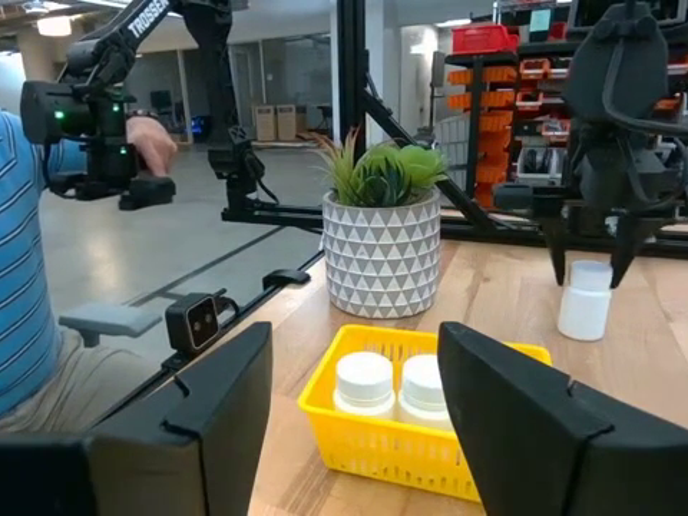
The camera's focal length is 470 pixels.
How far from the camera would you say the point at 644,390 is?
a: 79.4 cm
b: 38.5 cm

b: 38.5 cm

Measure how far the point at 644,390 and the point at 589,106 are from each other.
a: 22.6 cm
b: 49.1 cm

a: 22.6 cm

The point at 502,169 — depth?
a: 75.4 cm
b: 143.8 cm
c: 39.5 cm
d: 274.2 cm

d: 274.2 cm

